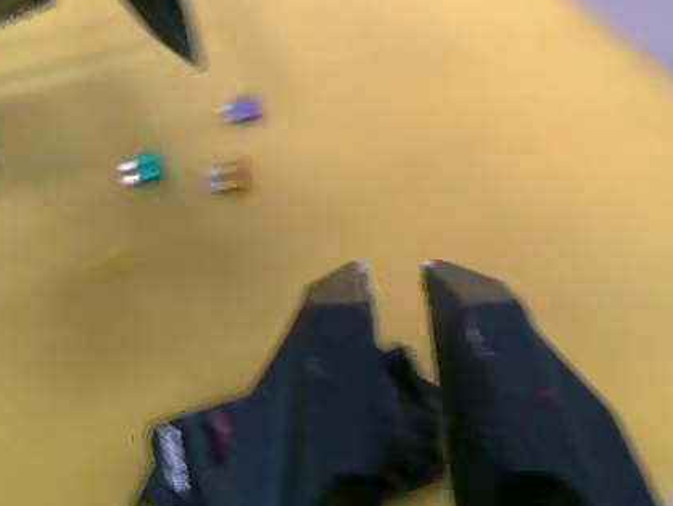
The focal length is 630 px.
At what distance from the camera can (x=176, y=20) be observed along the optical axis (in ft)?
0.717

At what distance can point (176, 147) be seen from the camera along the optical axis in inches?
12.14

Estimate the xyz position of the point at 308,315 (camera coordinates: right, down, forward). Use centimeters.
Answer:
(-0.3, 0.8, 7.9)

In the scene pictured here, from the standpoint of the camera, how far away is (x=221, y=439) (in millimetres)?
196

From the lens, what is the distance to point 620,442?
0.216ft

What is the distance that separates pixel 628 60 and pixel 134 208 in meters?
0.290

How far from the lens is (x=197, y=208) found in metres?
0.285

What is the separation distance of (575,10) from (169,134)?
10.55 inches

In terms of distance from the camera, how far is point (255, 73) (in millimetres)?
345

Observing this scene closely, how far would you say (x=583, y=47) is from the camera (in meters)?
0.373

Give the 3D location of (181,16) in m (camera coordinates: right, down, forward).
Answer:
(-0.054, -0.082, 0.218)

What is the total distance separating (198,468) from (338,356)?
13.5cm

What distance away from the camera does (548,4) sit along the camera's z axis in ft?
1.314

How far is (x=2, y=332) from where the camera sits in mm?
244

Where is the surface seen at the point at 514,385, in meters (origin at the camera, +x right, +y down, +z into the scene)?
(0.019, 0.014, 0.069)
